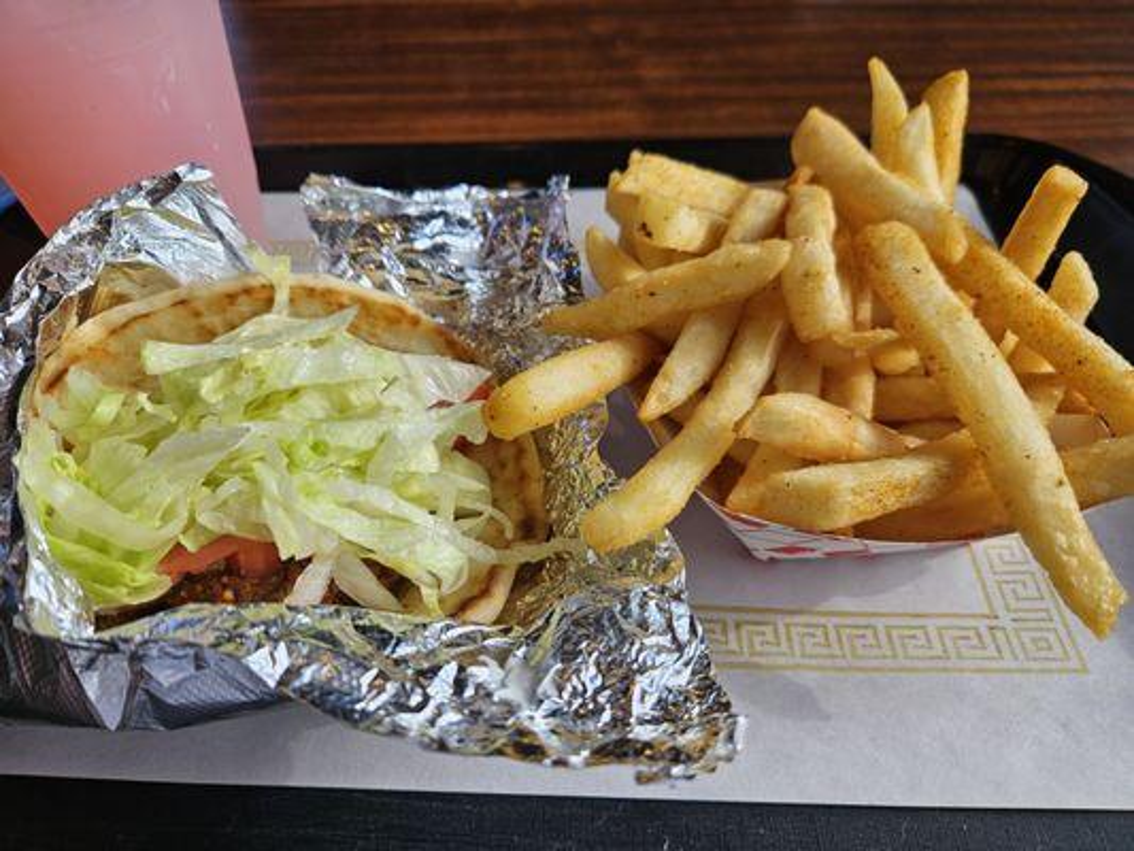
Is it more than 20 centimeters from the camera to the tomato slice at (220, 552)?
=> Yes.
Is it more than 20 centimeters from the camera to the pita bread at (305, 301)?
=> Yes.
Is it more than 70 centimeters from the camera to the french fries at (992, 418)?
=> No.
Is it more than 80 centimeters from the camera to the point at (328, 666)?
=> No.
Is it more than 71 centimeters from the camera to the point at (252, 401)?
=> No.
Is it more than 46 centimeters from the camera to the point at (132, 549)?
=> No.
